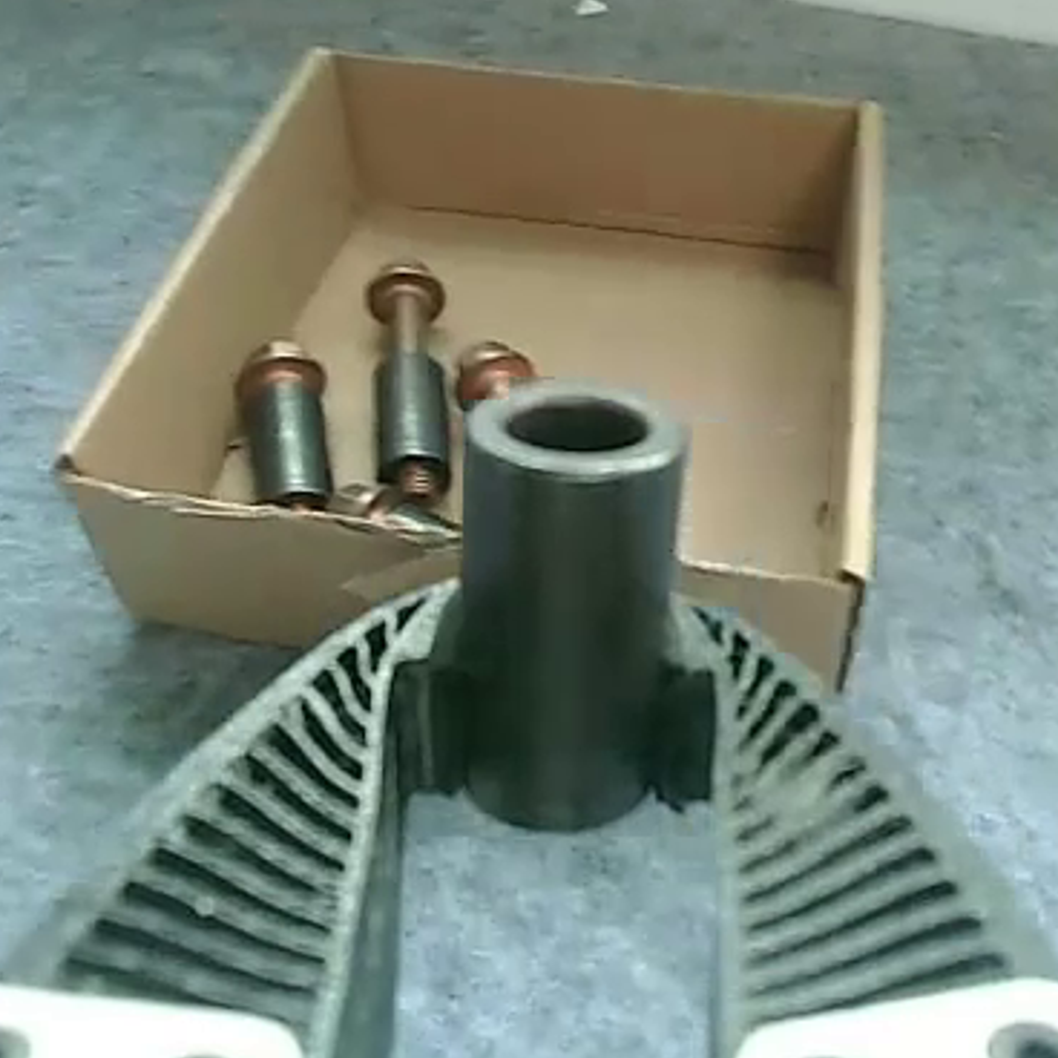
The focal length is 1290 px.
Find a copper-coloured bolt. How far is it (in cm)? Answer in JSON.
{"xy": [475, 369], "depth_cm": 31.0}
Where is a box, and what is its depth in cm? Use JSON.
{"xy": [674, 245], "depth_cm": 36.5}
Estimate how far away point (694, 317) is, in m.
0.346
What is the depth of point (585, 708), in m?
0.105
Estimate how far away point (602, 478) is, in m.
0.097
